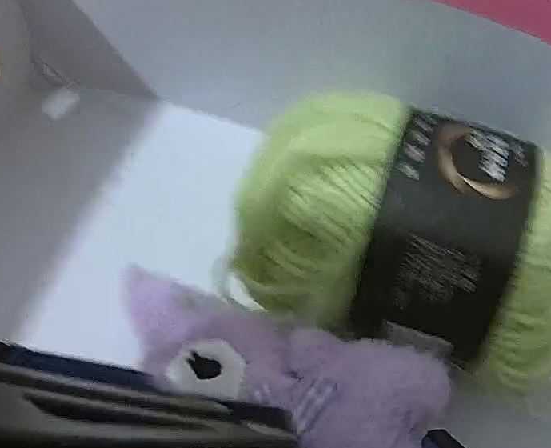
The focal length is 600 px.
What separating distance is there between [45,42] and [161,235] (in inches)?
4.47

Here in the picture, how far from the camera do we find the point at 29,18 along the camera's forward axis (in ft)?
0.806

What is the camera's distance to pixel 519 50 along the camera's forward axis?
0.552 ft

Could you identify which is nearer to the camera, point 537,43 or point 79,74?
point 537,43

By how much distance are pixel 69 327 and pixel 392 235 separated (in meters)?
0.128

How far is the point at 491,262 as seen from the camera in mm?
153

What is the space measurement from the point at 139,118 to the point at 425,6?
0.144 metres

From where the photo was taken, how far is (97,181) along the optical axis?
0.817ft

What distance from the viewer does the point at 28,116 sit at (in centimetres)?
26.9

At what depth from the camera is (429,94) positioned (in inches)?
7.83

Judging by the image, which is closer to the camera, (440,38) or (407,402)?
(407,402)

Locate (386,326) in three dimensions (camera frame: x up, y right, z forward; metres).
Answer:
(-0.029, 0.032, 0.169)

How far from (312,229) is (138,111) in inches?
5.34

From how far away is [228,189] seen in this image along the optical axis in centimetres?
24.5

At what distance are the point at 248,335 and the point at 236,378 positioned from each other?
1.4 centimetres

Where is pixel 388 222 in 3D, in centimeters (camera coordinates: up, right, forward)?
(0.1, 3.0, 16.0)

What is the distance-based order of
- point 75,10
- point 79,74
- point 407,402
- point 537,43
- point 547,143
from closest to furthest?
point 407,402 < point 537,43 < point 547,143 < point 75,10 < point 79,74

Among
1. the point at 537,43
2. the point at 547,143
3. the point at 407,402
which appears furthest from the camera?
the point at 547,143

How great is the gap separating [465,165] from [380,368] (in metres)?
0.066

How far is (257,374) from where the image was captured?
13.3 cm

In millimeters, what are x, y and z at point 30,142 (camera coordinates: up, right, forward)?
(41, -114, 262)

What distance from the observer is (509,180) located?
159 millimetres

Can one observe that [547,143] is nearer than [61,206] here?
Yes
